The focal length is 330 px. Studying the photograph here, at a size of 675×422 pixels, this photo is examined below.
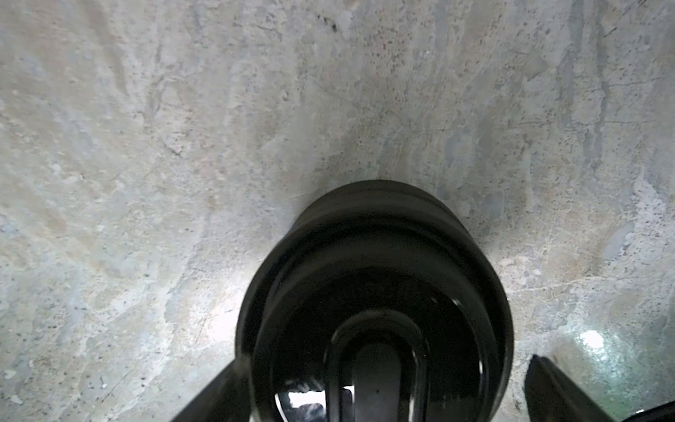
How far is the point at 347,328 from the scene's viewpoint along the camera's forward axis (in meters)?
0.092

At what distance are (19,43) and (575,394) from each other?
0.683 feet

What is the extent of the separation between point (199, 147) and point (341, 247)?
82 mm

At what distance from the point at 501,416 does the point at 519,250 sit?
0.085 m

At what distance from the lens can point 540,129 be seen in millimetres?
127

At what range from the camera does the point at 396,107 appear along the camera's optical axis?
0.431ft

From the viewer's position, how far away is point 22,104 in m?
0.147

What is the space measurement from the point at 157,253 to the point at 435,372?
0.125m

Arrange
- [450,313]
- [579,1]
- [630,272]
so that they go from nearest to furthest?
[450,313] → [579,1] → [630,272]

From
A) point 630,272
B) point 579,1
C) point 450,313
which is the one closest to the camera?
point 450,313

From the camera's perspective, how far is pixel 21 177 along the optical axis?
15.6 cm

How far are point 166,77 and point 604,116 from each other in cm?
17.7

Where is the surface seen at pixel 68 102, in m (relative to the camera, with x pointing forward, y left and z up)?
(0.145, 0.102, 0.040)

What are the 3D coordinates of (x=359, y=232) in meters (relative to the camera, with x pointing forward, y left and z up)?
(0.100, -0.007, -0.006)

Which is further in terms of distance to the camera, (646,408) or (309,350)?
(646,408)

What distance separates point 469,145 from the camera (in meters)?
0.132

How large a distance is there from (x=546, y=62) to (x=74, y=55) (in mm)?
183

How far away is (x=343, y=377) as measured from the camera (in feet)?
0.312

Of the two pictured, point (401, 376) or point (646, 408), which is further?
point (646, 408)

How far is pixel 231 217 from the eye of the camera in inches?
5.96

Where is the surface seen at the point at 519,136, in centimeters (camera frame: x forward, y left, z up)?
(12.9, -7.6, 2.9)

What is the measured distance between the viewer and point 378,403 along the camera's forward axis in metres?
0.096

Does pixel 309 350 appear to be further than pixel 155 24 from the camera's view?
No
